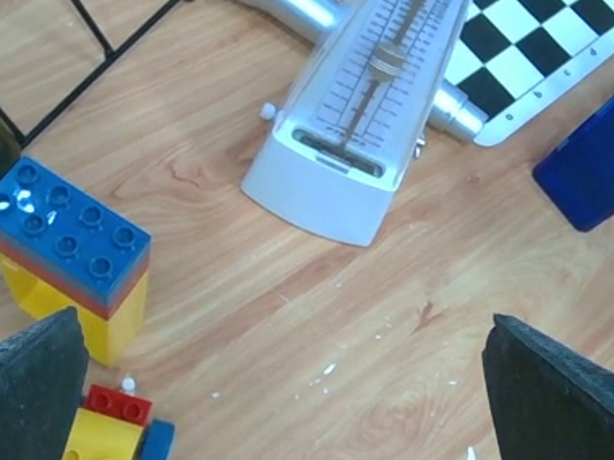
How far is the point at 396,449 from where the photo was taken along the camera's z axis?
0.411 metres

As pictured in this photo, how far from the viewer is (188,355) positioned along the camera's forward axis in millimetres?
404

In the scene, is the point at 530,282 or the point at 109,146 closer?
the point at 109,146

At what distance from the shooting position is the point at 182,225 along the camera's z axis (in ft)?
1.427

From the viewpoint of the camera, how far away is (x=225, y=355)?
1.342 ft

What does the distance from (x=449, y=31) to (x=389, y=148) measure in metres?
0.085

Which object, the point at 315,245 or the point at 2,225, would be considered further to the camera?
the point at 315,245

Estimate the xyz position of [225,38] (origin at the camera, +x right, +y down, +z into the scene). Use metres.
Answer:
(-0.058, -0.136, 0.498)

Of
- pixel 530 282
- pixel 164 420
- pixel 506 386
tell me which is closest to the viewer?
pixel 506 386

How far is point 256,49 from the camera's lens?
50.1 centimetres

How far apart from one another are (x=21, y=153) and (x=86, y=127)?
0.043m

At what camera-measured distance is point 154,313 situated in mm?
409

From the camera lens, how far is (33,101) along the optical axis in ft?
1.456

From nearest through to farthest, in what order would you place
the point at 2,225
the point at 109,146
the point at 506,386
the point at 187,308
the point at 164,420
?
the point at 506,386 < the point at 2,225 < the point at 164,420 < the point at 187,308 < the point at 109,146

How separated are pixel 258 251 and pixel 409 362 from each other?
0.381ft

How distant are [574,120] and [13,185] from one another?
1.386 feet

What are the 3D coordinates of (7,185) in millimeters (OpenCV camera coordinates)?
(-122, -18, 280)

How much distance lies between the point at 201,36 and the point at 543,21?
281mm

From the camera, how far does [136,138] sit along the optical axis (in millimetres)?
451

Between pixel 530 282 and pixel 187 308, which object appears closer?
pixel 187 308

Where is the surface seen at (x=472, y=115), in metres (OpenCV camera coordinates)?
(0.114, -0.079, 0.489)

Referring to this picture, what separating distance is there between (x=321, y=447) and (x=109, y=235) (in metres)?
0.194

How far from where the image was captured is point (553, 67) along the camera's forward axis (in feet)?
1.834
